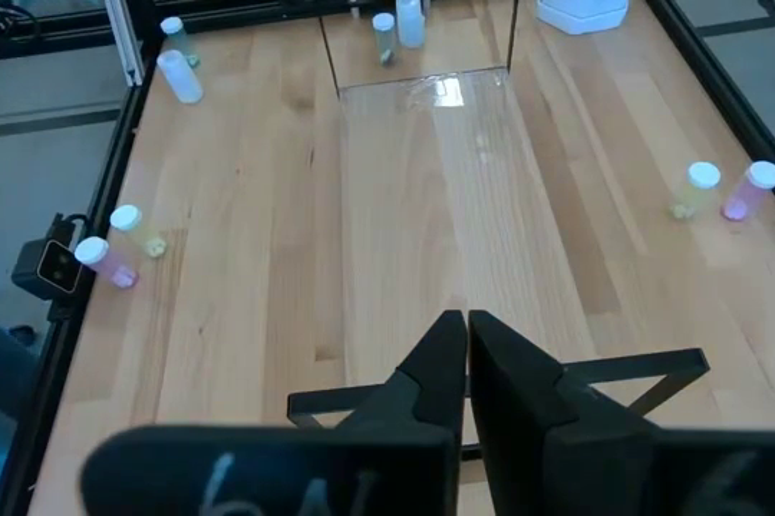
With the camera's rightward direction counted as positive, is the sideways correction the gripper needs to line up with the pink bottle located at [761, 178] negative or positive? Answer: positive
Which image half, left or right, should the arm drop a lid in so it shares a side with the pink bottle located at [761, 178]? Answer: right
